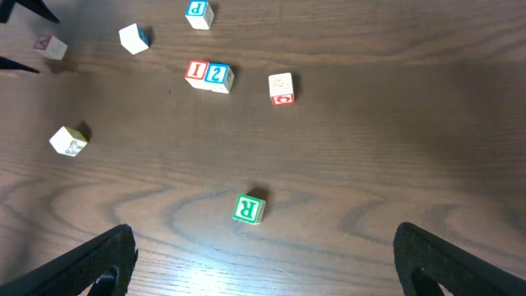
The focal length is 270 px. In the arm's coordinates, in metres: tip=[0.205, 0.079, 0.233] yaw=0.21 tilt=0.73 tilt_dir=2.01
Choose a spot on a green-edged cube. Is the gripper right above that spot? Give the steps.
Green-edged cube: at (249, 209)
Where the gripper would land: (300, 229)
Offset right in the picture ≈ -0.057 m
Offset up in the picture ≈ 0.023 m
Picture right, in the arm's axes = (cos(yaw), sin(yaw)) = (cos(0.21), sin(0.21)) = (0.978, 0.208)
Picture up, in the arm's axes = (-sin(yaw), cos(yaw)) = (-0.208, 0.978)
Move = offset right × picture right + offset up × picture up = -0.057 × (0.978, 0.208) + 0.023 × (-0.208, 0.978) = (-0.061, 0.011) m
Goal = tip + move = (0.205, 0.079) + (-0.061, 0.011) = (0.144, 0.090) m
Distance to move = √((-0.061)² + 0.011²) = 0.062 m
Lined up (within 0.02 m)? 0.062 ≥ 0.02, so no
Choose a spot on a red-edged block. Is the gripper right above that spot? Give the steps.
Red-edged block: at (285, 99)
Where the gripper would land: (300, 229)
Offset right in the picture ≈ -0.013 m
Offset up in the picture ≈ 0.165 m
Picture right, in the arm's axes = (cos(yaw), sin(yaw)) = (cos(0.21), sin(0.21)) = (0.978, 0.208)
Picture up, in the arm's axes = (-sin(yaw), cos(yaw)) = (-0.208, 0.978)
Move = offset right × picture right + offset up × picture up = -0.013 × (0.978, 0.208) + 0.165 × (-0.208, 0.978) = (-0.047, 0.159) m
Goal = tip + move = (0.205, 0.079) + (-0.047, 0.159) = (0.158, 0.238) m
Distance to move = √((-0.047)² + 0.159²) = 0.166 m
Lined up (within 0.02 m)? 0.166 ≥ 0.02, so no
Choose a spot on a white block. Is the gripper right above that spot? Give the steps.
White block: at (68, 141)
Where the gripper would land: (300, 229)
Offset right in the picture ≈ -0.332 m
Offset up in the picture ≈ 0.121 m
Picture right, in the arm's axes = (cos(yaw), sin(yaw)) = (cos(0.21), sin(0.21)) = (0.978, 0.208)
Picture up, in the arm's axes = (-sin(yaw), cos(yaw)) = (-0.208, 0.978)
Move = offset right × picture right + offset up × picture up = -0.332 × (0.978, 0.208) + 0.121 × (-0.208, 0.978) = (-0.350, 0.049) m
Goal = tip + move = (0.205, 0.079) + (-0.350, 0.049) = (-0.145, 0.128) m
Distance to move = √((-0.350)² + 0.049²) = 0.353 m
Lined up (within 0.02 m)? 0.353 ≥ 0.02, so no
